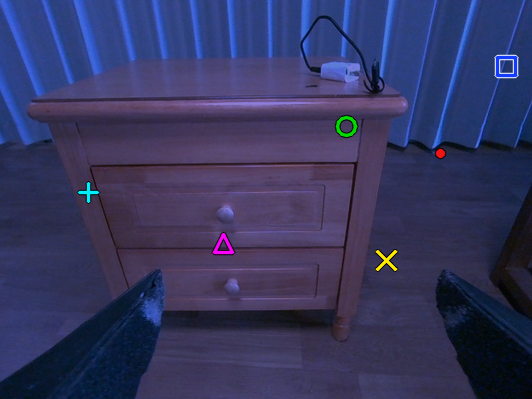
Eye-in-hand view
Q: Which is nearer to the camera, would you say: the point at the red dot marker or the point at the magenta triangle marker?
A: The point at the magenta triangle marker
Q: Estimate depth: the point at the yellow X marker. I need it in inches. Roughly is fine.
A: About 34 inches
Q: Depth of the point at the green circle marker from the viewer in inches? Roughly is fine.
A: About 17 inches
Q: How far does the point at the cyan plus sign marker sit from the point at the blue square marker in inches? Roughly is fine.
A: About 61 inches
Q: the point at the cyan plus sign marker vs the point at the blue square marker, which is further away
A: The point at the blue square marker
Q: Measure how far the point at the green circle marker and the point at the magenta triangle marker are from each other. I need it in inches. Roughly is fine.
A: About 10 inches
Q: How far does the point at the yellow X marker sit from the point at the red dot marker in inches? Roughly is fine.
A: About 32 inches
